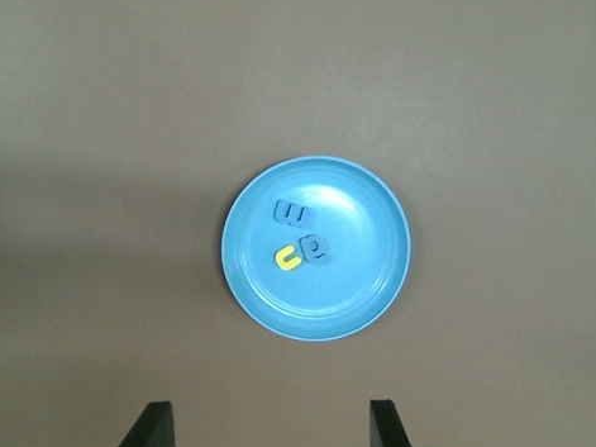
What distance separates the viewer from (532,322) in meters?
0.552

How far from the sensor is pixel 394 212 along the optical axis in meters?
0.512

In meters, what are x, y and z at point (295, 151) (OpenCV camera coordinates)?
(-0.003, -0.076, 0.520)

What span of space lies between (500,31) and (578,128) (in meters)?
0.135

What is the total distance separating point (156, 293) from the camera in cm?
54.0

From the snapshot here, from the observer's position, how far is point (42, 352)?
1.794 ft

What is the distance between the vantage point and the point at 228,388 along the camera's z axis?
0.557 meters

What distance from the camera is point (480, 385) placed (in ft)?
1.843

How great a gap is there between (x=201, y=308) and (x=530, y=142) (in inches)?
15.78

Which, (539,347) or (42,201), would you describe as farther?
(539,347)

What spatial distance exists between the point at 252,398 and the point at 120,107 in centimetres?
35.1

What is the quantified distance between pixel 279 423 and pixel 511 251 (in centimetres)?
33.1

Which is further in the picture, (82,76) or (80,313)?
(80,313)

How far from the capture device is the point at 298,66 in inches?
20.02

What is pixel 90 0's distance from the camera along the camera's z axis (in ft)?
1.627

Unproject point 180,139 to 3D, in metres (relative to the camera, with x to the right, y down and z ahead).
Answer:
(-0.123, -0.087, 0.517)

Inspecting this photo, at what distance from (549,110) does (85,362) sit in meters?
0.580

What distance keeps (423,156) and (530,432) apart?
357 millimetres

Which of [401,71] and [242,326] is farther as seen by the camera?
[242,326]

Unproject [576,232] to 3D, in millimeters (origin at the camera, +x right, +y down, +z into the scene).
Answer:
(310, 10, 538)

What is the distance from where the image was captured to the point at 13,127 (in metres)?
0.511
